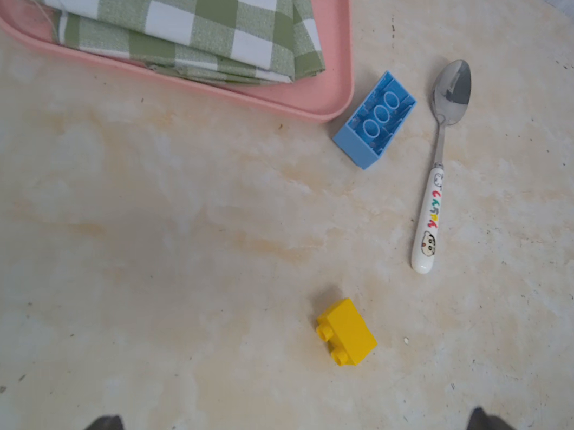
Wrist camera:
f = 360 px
Give me the range from the camera to the point at (138,71).
Options: 8.2 in | 17.2 in
8.2 in
Give the depth of the point at (505,407) relative to the camera.
Options: 10.2 in | 16.7 in | 27.5 in
10.2 in
depth of the point at (526,358)
Options: 21.8 in | 11.0 in
11.0 in
Where along the depth axis is the point at (85,356), counting from the camera?
Options: 1.8 in | 6.8 in | 3.5 in | 0.9 in
6.8 in
Please tell me the depth of the point at (181,14) as seen from the camera.
Options: 8.6 in | 12.0 in
8.6 in
Give me the depth of the point at (71,335).
Options: 6.8 in | 4.6 in
6.8 in
What's the camera depth reading for the point at (464,34)?
Options: 6.6 in | 14.3 in | 31.0 in
14.3 in
